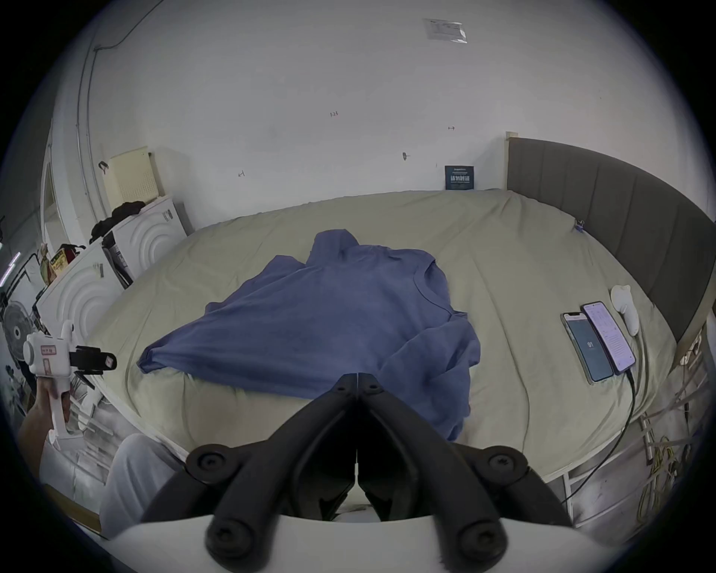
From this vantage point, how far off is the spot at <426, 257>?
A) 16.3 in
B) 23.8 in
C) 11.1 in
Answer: A)
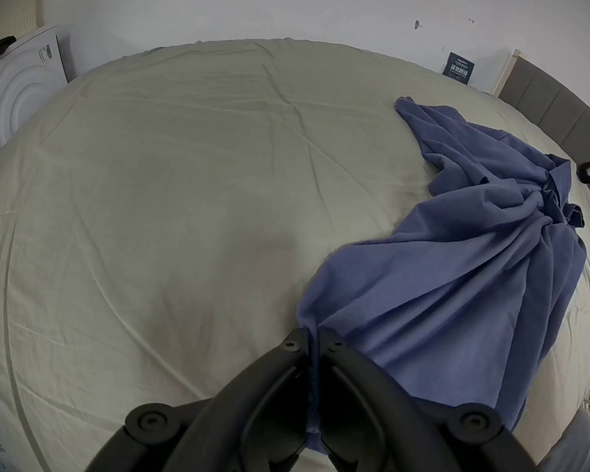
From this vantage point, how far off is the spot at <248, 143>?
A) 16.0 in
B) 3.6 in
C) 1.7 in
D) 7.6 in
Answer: D)
